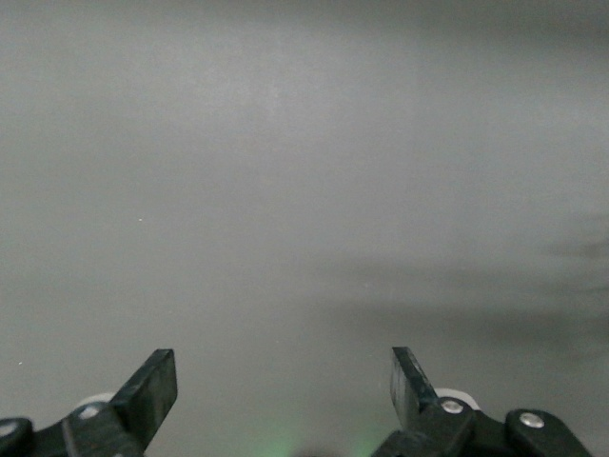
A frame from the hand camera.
Taking depth into account, what's the distance between pixel (428,164) and the spot near (281,381)?
=> 44.6cm.
Can you tell how far pixel (428,164) is from the camera?
=> 56.4cm.
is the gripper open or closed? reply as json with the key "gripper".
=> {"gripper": "open"}
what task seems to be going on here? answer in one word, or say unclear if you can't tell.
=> unclear
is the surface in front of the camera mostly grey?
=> yes, it's a mostly plain grey surface.
